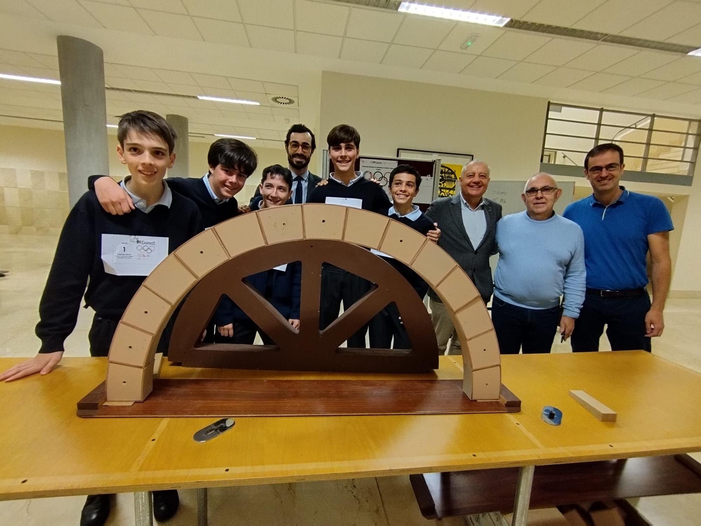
<question>Jaw opening for the small wooden block at (170, 280)? Report lengths in millimeters.</question>
<answer>111</answer>
<question>So which is further, the small wooden block at (170, 280) or the white name tag at (132, 254)?</question>
<answer>white name tag</answer>
<question>Distance of the wooden base board at (301, 399) from the lens? Report lengths in millimeters.</question>
<answer>977</answer>
<question>Length of the white name tag at (132, 254) (longest side)? Report lengths in millimeters.</question>
<answer>205</answer>
<question>Length of the wooden base board at (301, 399) (longest side)? Report lengths in millimeters.</question>
<answer>1139</answer>
